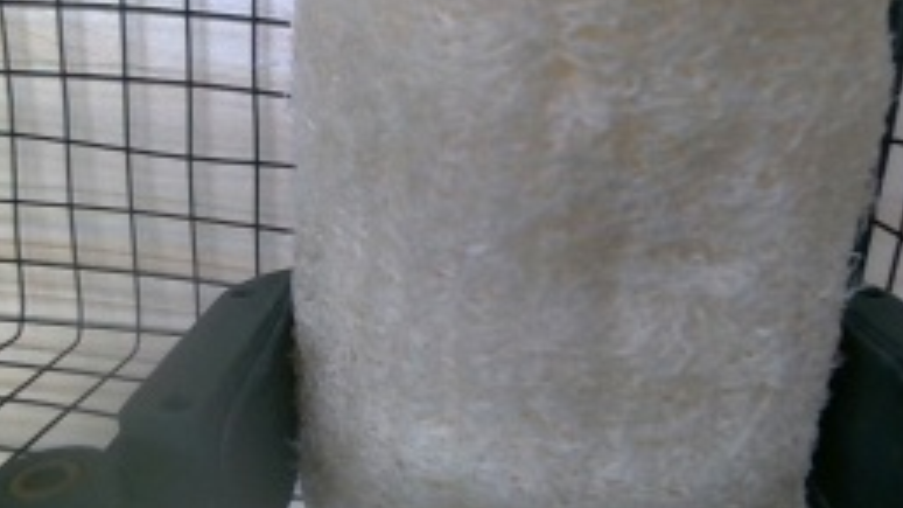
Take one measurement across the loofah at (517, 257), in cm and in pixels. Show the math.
True size ≈ 5.1 cm
Edges: (299, 257), (845, 257)
Size in the image = 845 - 299 = 546 px
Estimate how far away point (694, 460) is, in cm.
7.0
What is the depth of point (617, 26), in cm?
5.7
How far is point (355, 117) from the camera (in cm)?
6.5
